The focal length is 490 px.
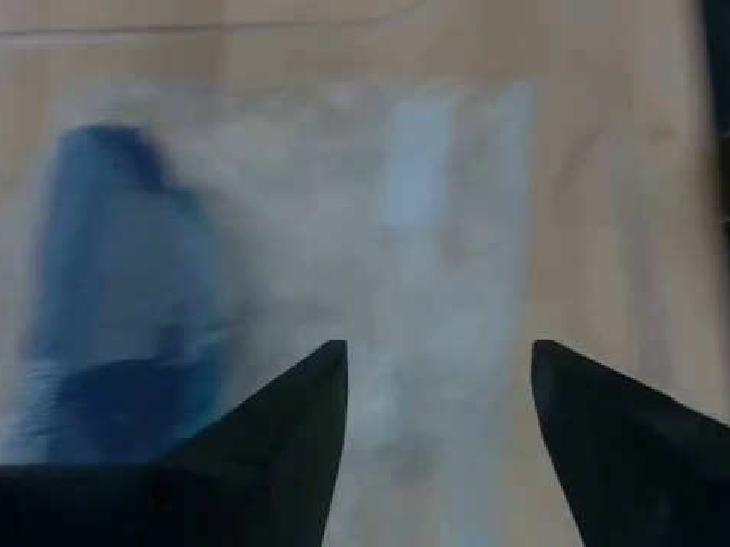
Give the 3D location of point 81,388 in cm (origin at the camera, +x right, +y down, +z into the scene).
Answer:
(-12.6, 5.1, 22.6)

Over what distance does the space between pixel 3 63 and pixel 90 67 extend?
4.1cm

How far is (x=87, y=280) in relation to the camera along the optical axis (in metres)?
0.23

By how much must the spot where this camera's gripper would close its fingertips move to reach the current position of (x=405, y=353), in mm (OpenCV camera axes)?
(3, 18, 124)

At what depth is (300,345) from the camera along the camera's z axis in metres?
0.23

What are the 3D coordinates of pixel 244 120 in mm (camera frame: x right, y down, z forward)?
(-60, -76, 250)

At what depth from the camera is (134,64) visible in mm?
254

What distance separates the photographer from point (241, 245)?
0.24 meters

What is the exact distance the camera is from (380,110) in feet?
0.83

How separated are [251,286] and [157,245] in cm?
4.8

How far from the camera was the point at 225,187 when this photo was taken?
0.24 metres

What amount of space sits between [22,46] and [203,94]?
3.62 inches

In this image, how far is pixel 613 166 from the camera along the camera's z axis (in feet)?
0.83

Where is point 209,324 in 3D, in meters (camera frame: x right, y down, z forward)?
(-0.072, 0.024, 0.232)

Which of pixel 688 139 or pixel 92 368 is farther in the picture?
pixel 688 139

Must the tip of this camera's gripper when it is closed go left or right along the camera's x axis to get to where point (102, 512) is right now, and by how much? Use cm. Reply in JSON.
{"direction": "left", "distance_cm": 3.6}

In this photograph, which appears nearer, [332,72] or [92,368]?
[92,368]

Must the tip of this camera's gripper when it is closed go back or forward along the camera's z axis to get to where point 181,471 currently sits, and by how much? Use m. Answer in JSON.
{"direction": "back", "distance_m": 0.068}

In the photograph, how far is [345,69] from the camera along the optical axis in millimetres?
257

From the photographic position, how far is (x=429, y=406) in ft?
0.75

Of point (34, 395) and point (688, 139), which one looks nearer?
point (34, 395)

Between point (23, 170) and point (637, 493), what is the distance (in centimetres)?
27.9

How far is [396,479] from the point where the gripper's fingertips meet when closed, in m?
0.14

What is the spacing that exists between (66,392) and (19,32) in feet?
0.59

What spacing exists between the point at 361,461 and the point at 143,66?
22.1 cm
